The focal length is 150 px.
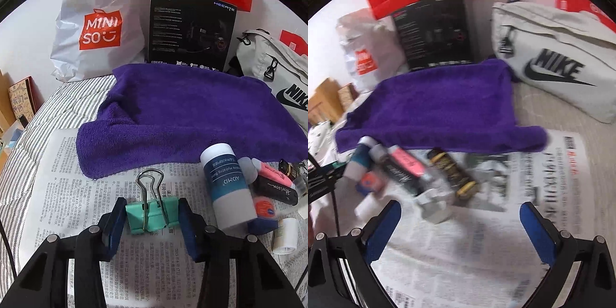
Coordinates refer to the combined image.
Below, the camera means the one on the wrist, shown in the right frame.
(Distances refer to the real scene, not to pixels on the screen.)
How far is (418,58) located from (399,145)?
1.057ft

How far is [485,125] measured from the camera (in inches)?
8.21

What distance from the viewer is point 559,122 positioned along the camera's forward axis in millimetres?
199

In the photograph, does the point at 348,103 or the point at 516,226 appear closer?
the point at 516,226

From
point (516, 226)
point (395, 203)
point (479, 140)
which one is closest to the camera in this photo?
point (395, 203)

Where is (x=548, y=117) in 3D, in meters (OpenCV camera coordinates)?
(0.143, -0.061, 0.207)

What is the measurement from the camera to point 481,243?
0.401 ft

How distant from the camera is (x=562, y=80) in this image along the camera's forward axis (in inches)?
7.67

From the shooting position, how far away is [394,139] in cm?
20.1

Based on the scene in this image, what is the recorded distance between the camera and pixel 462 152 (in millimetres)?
192

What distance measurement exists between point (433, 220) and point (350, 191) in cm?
16.3

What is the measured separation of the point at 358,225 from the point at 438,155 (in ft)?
0.50

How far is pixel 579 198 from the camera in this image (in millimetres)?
123

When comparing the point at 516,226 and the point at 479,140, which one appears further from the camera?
the point at 479,140

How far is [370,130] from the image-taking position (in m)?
0.21

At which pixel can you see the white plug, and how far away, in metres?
(433, 208), 0.131 metres

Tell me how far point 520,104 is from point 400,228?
0.867 feet

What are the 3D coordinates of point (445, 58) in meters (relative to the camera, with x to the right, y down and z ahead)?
(-0.045, -0.277, 0.354)

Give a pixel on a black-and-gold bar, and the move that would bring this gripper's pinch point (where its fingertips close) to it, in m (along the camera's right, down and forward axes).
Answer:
(454, 172), offset (-0.008, -0.022, 0.039)
